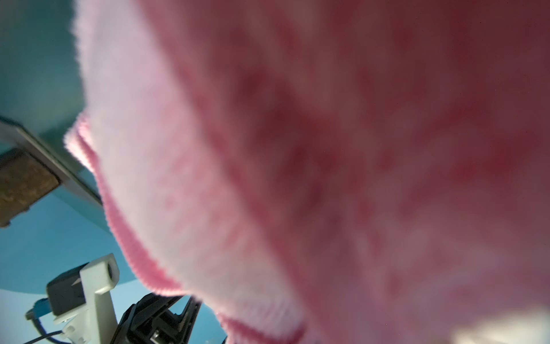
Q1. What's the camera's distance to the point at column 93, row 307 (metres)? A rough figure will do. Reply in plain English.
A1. The depth of the point at column 93, row 307 is 0.18 metres.

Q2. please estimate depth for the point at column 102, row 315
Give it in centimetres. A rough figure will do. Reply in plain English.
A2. Seen from the camera, the point at column 102, row 315 lies at a depth of 19 centimetres.

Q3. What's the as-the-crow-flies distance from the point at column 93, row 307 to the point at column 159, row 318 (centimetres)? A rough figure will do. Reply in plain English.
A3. The distance from the point at column 93, row 307 to the point at column 159, row 318 is 6 centimetres.

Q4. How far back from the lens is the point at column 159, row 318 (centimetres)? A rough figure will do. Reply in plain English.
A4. From the lens, the point at column 159, row 318 is about 20 centimetres away.

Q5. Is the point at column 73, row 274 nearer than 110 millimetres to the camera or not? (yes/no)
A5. no

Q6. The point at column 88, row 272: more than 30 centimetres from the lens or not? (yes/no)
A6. no

